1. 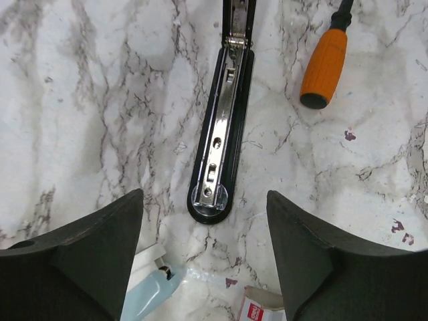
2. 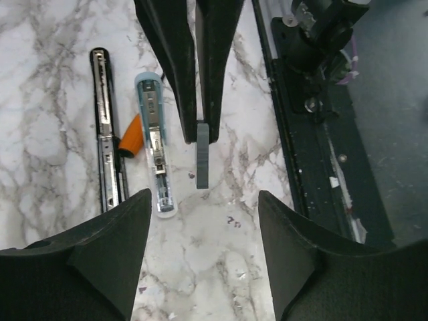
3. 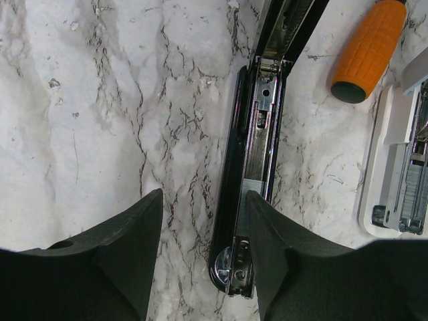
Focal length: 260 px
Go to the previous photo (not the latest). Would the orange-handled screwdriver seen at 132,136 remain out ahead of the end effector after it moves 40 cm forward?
no
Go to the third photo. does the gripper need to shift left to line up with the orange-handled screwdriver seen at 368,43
no
